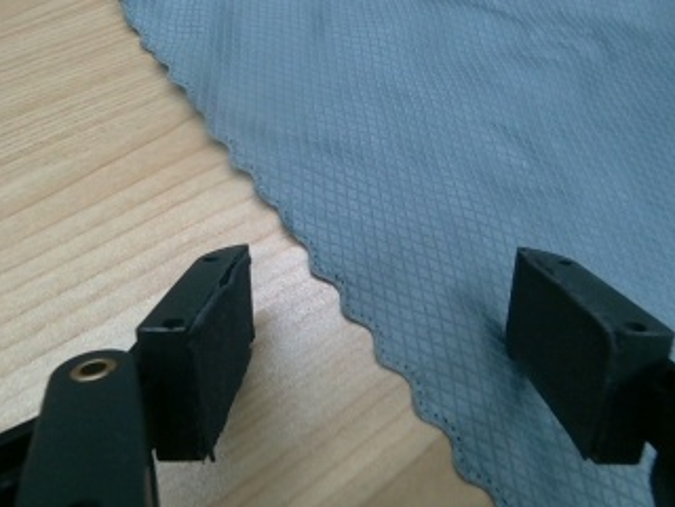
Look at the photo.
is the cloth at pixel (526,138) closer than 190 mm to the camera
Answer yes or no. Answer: Yes.
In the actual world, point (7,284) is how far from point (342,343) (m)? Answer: 0.084 m.
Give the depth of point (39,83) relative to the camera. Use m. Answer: 0.150 m.
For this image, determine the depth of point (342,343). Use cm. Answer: 10.6 cm.
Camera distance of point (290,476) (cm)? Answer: 9.2 cm.
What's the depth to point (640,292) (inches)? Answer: 4.5 in.
